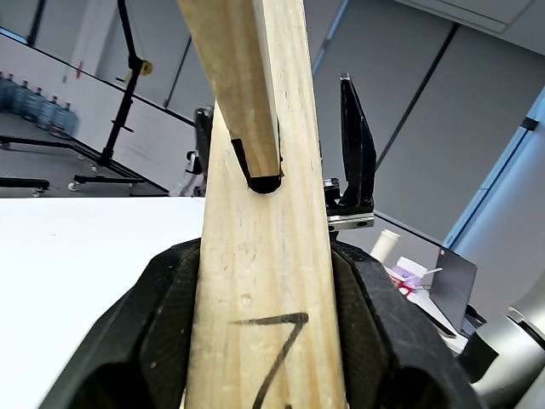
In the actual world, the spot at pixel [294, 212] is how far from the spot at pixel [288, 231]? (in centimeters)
approximately 0.6 centimeters
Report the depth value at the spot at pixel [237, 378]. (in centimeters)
approximately 6.5 centimeters
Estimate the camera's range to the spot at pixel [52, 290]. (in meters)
approximately 0.315 meters
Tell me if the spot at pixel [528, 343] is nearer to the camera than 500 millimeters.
yes
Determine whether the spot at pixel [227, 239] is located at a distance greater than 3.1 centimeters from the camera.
yes
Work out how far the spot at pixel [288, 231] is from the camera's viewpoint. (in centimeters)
approximately 7.8 centimeters
